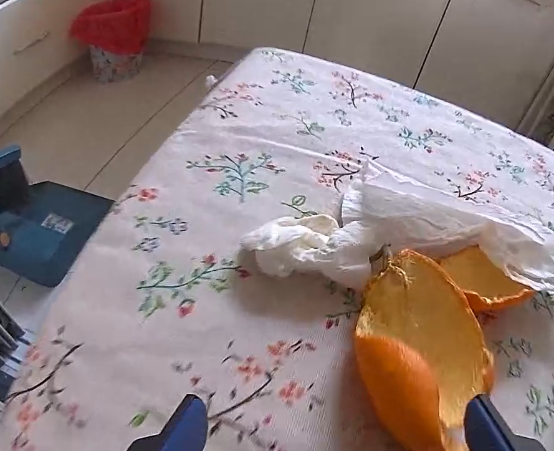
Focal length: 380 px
Tell me how far into the scene the spot at (148, 67) sits, measured from the camera. I need it in mm. Number only.
Answer:
1230
Judging from the image, how far is the spot at (468, 282) from the spot at (484, 439)? I need it in mm. Number only.
Answer:
106
Depth check: which is nearer the camera, the spot at (468, 282) or the spot at (428, 432)?
Answer:
spot at (428, 432)
What is the depth value of the spot at (484, 439)? I need it in mm. Number only.
Answer:
80
Find the depth of the spot at (247, 115). I need it in mm. Number only.
Answer:
270
